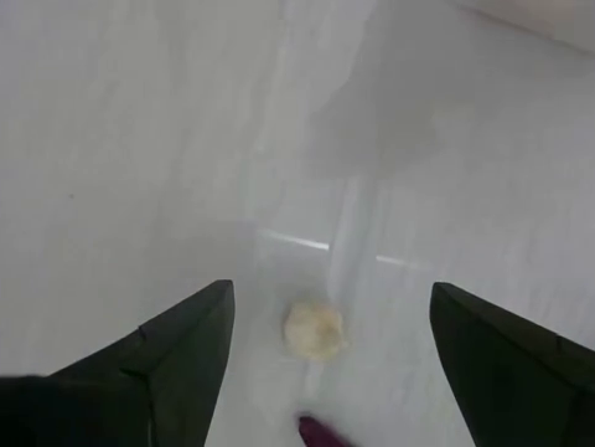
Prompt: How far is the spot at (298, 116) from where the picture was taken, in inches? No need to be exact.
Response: About 9 in.

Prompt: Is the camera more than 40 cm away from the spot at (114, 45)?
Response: No

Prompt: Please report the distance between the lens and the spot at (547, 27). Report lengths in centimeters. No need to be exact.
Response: 26 cm or so.

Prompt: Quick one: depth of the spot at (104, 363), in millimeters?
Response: It's 61 mm away.

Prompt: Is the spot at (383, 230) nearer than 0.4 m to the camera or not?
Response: Yes

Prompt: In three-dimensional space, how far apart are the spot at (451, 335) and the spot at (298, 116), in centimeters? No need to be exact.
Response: About 17 cm, straight-line.

